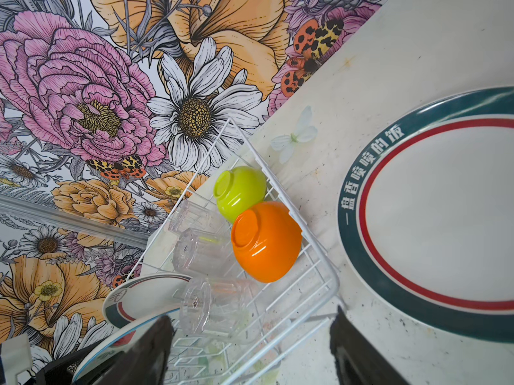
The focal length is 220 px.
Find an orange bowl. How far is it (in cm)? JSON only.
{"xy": [266, 233], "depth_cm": 27.7}
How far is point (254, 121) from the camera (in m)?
0.541
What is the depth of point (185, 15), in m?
0.373
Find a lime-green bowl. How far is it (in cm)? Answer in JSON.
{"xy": [241, 183], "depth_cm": 36.4}
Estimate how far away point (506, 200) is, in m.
0.174
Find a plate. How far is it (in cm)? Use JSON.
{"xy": [453, 207], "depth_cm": 19.6}
